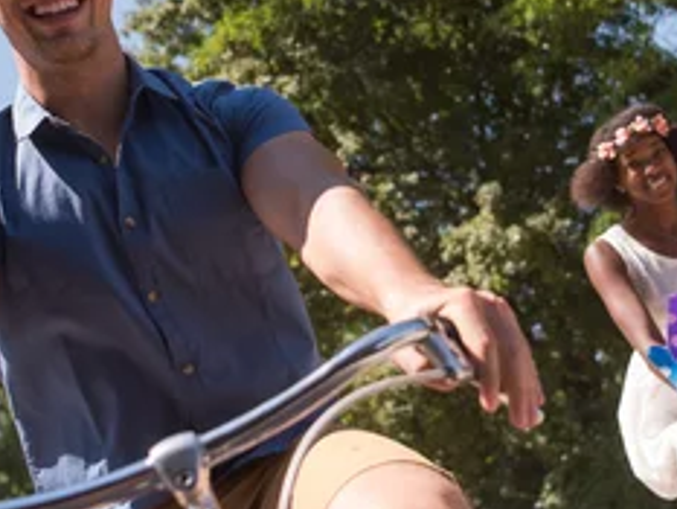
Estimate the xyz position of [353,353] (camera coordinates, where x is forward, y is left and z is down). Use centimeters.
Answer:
(160, -2, 12)

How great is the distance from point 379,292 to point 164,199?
64cm

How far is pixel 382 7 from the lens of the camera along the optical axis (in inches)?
740

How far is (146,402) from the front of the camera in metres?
2.47

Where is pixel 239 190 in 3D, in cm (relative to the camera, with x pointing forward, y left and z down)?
(256, 18, -12)

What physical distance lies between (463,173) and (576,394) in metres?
3.48

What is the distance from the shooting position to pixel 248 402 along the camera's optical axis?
246 cm

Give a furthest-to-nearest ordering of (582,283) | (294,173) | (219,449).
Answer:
(582,283) > (294,173) > (219,449)

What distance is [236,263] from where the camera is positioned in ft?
8.29

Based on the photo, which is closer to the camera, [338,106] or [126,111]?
[126,111]

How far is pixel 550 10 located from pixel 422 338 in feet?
44.4

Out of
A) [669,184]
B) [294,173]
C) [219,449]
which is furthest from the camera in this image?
[669,184]

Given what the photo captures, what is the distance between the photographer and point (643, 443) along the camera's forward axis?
4745 millimetres

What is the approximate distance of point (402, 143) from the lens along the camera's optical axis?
19.4m

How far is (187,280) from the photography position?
249 centimetres

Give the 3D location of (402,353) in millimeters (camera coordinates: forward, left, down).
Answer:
(1787, -85, 129)

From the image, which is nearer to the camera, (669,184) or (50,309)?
(50,309)

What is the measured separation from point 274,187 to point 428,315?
799mm

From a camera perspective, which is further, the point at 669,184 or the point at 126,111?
the point at 669,184

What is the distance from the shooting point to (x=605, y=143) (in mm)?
5018

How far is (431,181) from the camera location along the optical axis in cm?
1881

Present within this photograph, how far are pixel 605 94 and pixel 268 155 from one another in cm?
1421

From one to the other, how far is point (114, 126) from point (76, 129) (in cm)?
9
